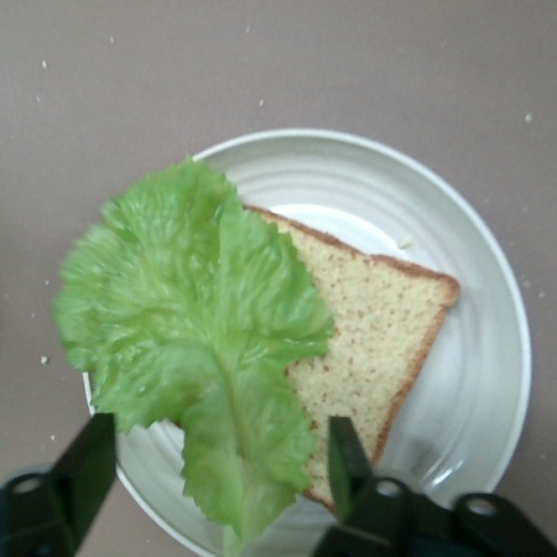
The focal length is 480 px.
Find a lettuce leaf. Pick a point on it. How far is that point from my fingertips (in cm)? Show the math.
Where the fingertips would meet: pixel (225, 436), depth ≈ 16.4 cm
Lettuce leaf: pixel (186, 306), depth ≈ 20.4 cm
Forward = object depth − fingertip depth = 20.4 − 16.4 = 4.0 cm
Right of the fingertips ≈ -1.9 cm
Down from the fingertips ≈ -4.1 cm
Straight-line distance = √(forward² + right² + down²) = √(4.0² + (-1.9)² + (-4.1)²) = 6.0 cm
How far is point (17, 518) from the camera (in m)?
0.10
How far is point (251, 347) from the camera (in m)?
0.20
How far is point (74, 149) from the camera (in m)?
0.27
